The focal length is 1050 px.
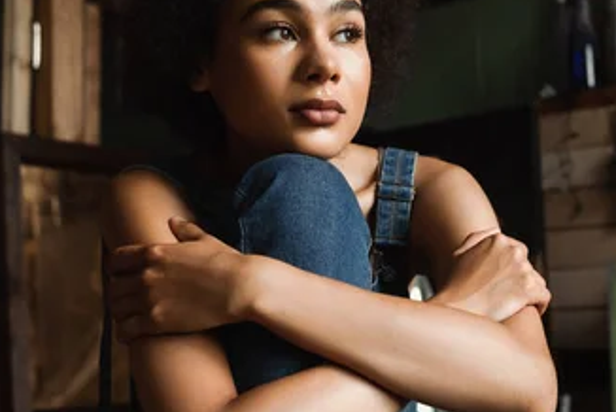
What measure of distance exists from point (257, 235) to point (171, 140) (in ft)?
9.17

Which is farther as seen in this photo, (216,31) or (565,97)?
(565,97)

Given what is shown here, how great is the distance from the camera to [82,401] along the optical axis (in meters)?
2.64

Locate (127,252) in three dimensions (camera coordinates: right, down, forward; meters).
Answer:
(-0.16, 0.04, 0.94)

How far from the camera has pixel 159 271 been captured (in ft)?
2.93

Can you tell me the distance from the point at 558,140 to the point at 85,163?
1.16 metres

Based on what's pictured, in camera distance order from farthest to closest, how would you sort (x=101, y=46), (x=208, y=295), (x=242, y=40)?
(x=101, y=46), (x=242, y=40), (x=208, y=295)

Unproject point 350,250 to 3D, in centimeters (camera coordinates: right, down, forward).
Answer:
(4, 4, 90)

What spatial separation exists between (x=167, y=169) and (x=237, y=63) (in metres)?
0.13

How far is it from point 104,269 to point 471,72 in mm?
2141

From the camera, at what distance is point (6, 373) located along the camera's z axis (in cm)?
236

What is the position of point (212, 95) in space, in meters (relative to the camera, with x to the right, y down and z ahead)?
(-0.10, -0.12, 1.13)

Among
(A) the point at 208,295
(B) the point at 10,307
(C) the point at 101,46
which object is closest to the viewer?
(A) the point at 208,295

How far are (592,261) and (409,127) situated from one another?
0.81 meters

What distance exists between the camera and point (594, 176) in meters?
2.45

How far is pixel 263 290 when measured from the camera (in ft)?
2.70

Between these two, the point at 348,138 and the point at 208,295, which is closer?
the point at 208,295

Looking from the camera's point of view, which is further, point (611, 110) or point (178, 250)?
point (611, 110)

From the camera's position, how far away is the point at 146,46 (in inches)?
45.0

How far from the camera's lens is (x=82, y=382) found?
8.68 ft

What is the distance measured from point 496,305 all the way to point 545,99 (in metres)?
1.73

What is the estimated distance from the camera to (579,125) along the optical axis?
2489 mm

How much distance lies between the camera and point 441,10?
313cm
